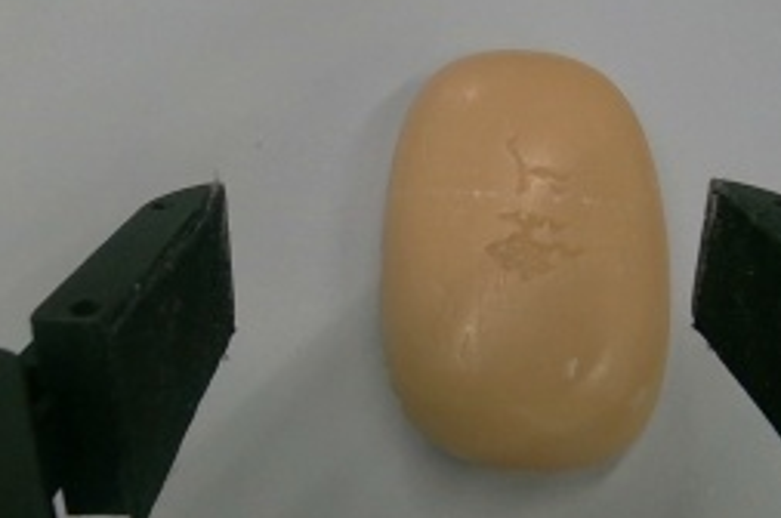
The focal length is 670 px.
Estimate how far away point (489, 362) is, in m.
0.122
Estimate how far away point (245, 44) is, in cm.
18.3
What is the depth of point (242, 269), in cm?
15.4
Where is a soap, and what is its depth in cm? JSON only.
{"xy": [526, 257], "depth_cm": 12.7}
